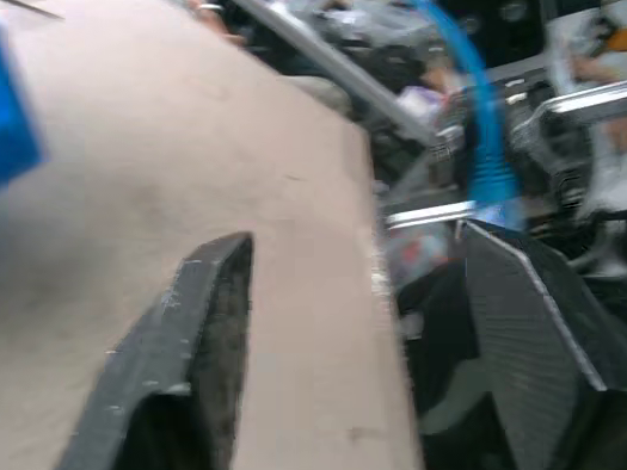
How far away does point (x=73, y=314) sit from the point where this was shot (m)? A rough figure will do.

0.21 m

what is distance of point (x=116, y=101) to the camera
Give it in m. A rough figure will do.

0.37 m

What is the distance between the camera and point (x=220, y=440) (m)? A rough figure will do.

0.07 m

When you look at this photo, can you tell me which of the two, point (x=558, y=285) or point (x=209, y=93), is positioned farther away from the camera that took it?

point (x=209, y=93)

